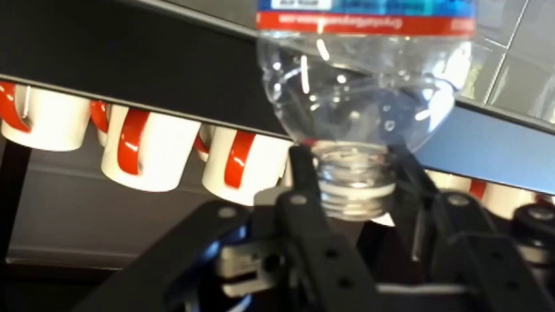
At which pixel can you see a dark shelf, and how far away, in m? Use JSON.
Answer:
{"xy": [96, 39], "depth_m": 0.227}

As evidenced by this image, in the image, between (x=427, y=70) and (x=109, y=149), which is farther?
(x=109, y=149)

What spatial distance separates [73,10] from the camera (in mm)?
219

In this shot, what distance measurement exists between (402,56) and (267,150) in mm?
325

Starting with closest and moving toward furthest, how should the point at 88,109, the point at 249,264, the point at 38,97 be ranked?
1. the point at 249,264
2. the point at 38,97
3. the point at 88,109

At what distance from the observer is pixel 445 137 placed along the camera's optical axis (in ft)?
1.120

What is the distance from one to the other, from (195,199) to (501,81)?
1.765 feet

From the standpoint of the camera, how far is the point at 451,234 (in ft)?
0.369

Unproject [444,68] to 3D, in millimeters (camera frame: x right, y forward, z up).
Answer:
(49, 143, 26)

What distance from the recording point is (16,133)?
0.430 metres

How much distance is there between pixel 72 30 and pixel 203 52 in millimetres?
65

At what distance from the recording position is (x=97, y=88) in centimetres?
23.4

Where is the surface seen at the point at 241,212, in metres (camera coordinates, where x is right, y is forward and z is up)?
(-0.009, 0.121, -0.014)

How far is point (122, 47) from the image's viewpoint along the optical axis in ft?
0.765

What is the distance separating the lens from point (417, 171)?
0.492ft

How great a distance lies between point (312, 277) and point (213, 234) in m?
0.029

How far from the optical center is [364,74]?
5.58 inches

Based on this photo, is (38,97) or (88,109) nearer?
(38,97)
